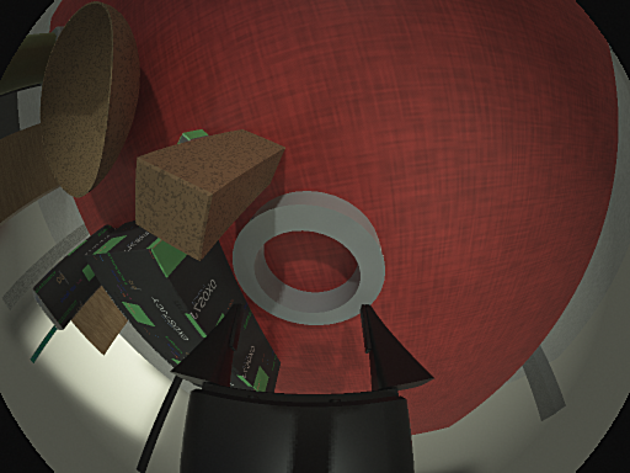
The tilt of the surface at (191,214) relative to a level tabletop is 0 degrees.
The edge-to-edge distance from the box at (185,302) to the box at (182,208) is 0.040m.
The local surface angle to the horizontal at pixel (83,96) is 41 degrees.
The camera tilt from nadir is 31 degrees.
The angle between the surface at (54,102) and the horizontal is 67 degrees.
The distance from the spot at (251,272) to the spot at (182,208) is 0.104m.
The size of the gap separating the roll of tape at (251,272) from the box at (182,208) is 0.011m.
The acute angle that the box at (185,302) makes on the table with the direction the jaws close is 81 degrees.
